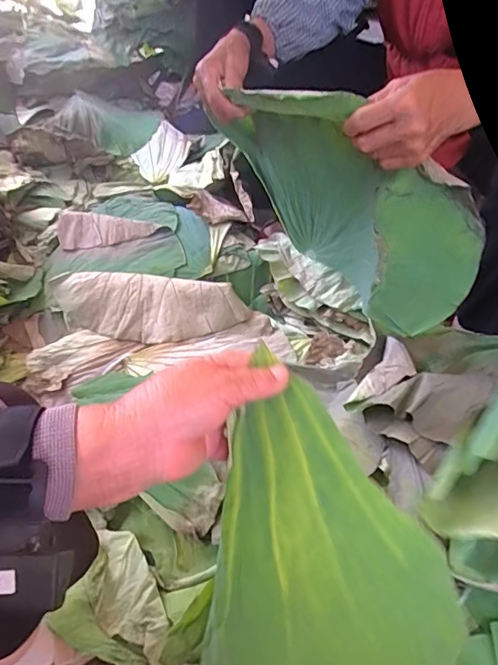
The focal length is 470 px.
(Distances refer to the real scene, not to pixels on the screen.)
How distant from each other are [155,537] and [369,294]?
417mm

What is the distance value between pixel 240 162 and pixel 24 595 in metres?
0.92

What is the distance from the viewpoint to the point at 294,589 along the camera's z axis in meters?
0.32

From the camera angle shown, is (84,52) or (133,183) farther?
(84,52)

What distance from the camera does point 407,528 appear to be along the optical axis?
1.071ft

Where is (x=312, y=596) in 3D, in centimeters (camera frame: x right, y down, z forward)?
(4.3, 18.0, 32.3)

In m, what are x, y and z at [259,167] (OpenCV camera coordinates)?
(0.017, -0.253, 0.729)

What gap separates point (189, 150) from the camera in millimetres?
1190

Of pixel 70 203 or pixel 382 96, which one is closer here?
pixel 382 96

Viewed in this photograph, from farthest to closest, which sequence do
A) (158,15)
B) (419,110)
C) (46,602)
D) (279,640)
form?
1. (158,15)
2. (419,110)
3. (279,640)
4. (46,602)

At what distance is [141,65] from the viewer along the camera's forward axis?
53.65 inches

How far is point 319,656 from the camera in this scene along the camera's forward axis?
0.33m

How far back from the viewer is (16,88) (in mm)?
1429

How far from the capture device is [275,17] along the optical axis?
69.8cm

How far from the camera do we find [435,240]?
1.741 ft

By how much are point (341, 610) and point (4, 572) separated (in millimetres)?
218

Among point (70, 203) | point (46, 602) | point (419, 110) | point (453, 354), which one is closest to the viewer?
point (46, 602)

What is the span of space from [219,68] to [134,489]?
1.745 feet

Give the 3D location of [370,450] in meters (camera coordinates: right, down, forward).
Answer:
(0.151, 0.146, 0.589)

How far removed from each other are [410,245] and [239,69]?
323mm

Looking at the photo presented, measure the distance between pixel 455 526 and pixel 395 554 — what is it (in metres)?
0.07

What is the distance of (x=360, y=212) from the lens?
24.33 inches

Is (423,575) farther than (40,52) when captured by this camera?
No
